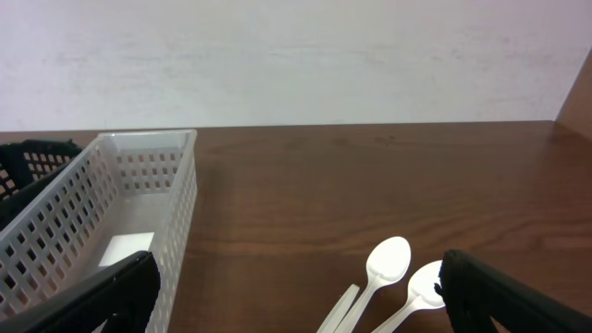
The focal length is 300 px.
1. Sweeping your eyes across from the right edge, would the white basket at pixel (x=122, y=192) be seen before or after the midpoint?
After
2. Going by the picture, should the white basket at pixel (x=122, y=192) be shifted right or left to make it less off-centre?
Right
